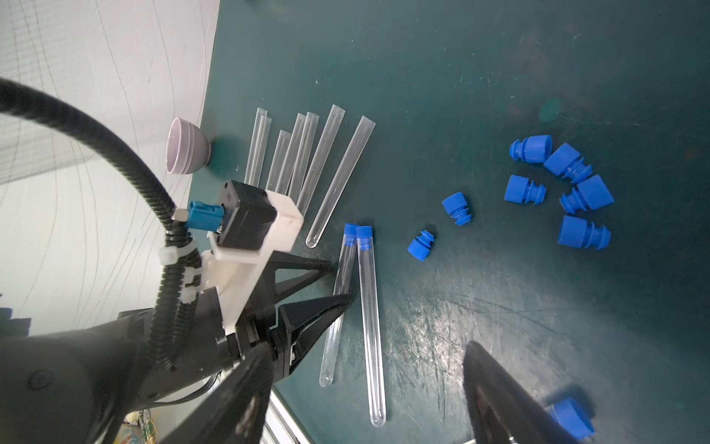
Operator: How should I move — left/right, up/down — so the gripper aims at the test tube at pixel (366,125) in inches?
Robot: right 0.0 inches / up 2.0 inches
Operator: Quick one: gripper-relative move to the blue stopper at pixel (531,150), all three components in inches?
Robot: right 4.0 inches / up 2.1 inches / forward 3.7 inches
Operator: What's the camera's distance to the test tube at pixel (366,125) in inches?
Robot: 10.5 inches
